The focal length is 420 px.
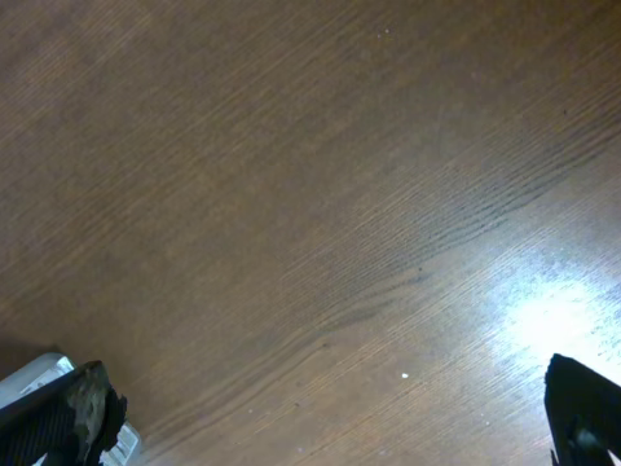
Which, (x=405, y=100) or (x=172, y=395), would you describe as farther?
(x=172, y=395)

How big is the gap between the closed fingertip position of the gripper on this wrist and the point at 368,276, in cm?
24.3

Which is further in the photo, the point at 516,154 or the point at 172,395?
the point at 172,395

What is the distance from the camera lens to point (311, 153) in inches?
12.52

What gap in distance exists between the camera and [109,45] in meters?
0.303

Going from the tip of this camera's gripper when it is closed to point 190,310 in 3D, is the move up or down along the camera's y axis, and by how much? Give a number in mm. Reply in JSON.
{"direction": "down", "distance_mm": 27}

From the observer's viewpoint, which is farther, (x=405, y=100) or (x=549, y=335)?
(x=549, y=335)

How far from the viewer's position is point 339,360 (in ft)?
1.129

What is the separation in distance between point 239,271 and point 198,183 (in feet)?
0.246

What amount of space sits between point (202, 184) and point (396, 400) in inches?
9.33

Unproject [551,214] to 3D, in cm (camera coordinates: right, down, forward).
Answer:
(19.1, -1.5, 32.9)

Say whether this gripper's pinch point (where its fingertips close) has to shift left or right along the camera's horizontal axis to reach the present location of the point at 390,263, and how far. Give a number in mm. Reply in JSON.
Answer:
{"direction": "right", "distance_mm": 63}

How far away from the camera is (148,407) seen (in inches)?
13.65

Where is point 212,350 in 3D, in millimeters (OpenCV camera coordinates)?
(-79, 95, 340)

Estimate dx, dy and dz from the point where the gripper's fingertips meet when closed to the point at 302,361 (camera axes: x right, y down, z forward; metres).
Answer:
(-0.007, 0.071, 0.249)

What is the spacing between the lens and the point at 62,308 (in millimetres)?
332

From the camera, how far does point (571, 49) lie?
1.019ft

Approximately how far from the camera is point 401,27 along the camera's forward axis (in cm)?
30.6

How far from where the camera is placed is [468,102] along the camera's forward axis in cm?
31.5

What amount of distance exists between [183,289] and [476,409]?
0.265 m

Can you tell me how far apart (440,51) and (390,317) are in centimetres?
20.8

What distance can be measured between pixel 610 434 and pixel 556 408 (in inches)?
0.67

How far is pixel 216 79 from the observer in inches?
12.13

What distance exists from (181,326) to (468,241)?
0.783ft

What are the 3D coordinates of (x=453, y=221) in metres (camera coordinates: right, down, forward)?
(0.112, -0.009, 0.328)
